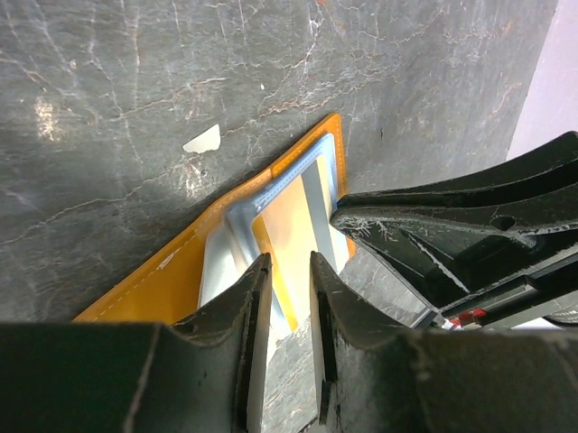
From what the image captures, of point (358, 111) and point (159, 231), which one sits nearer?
point (159, 231)

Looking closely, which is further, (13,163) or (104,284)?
(104,284)

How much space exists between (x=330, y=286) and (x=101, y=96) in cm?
8.5

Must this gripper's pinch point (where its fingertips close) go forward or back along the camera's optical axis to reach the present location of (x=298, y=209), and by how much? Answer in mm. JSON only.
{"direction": "forward", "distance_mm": 25}

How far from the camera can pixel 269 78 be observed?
0.14 m

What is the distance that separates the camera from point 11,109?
0.08 meters

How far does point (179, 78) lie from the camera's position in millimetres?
113

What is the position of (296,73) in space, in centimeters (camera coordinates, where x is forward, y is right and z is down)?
(15.4, 0.1, -6.3)

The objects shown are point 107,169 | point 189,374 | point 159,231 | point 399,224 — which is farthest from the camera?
point 399,224

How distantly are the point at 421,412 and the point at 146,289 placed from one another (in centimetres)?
11.7

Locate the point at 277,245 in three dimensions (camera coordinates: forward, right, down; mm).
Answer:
(169, -8, 13)

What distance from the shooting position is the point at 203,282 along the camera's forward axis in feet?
0.47

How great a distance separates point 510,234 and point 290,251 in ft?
0.33

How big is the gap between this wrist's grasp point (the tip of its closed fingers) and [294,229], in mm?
31

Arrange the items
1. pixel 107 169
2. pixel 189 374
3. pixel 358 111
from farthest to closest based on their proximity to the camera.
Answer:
pixel 358 111
pixel 107 169
pixel 189 374

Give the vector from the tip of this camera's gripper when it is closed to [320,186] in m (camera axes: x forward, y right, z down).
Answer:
(0.034, 0.015, -0.036)

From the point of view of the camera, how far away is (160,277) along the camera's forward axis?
13.1cm

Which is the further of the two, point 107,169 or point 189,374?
point 107,169

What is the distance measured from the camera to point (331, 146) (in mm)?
183

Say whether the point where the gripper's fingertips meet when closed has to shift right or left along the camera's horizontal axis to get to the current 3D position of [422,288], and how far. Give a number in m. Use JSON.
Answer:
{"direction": "right", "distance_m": 0.073}

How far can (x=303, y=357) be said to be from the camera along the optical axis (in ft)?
0.81

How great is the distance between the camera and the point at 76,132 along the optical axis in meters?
0.10

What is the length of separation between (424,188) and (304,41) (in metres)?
0.09

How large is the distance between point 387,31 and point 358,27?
3.1 cm

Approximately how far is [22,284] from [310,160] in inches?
4.75

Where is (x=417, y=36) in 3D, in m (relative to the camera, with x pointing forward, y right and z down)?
(0.230, 0.081, -0.119)

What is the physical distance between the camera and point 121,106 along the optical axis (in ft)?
0.34
